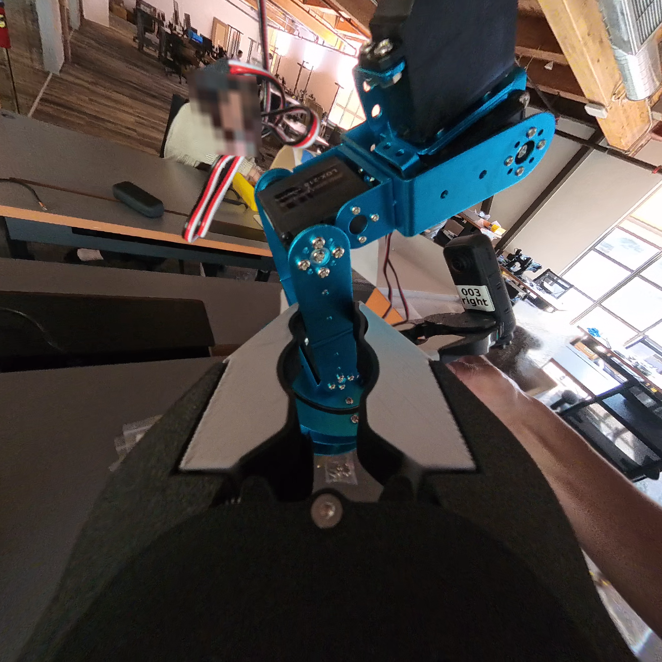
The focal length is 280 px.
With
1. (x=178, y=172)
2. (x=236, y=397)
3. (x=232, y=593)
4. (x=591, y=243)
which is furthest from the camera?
(x=591, y=243)

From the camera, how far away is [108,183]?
40.63 inches

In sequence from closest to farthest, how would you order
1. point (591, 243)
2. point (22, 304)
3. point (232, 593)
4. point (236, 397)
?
point (232, 593) < point (236, 397) < point (22, 304) < point (591, 243)

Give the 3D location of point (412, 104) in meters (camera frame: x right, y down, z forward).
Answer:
(0.027, -0.074, 0.091)

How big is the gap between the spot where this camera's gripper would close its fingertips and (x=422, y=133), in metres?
0.084

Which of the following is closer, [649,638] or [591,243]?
[649,638]

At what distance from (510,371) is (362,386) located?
52.9 cm

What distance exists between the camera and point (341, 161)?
0.373 feet

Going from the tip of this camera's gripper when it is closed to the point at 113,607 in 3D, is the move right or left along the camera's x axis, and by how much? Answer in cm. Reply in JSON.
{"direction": "left", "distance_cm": 3.2}

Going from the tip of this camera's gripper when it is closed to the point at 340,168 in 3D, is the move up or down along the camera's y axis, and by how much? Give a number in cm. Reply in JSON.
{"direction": "up", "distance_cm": 5.1}

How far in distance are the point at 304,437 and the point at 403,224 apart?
144 mm

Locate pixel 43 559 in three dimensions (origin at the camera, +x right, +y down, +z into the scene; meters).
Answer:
(-0.195, 0.154, 0.188)

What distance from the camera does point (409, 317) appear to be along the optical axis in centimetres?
54.9

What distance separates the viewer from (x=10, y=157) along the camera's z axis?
0.898 meters

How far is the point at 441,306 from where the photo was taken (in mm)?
664

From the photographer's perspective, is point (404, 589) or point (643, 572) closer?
point (404, 589)

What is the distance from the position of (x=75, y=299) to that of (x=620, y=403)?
8.607 ft

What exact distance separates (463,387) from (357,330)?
53 mm

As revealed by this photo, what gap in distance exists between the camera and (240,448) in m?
0.066

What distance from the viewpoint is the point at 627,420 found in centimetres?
171.1

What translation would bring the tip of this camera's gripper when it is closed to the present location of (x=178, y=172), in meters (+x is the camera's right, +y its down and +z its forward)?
(-0.749, -0.762, 1.208)

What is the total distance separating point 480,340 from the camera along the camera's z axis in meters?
0.233

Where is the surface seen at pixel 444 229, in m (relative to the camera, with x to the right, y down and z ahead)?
(1.992, -1.781, 4.856)

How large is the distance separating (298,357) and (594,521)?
1.173 ft

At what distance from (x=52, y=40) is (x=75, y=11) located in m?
1.411

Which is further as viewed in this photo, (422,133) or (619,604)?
(619,604)

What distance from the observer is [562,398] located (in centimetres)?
205.8
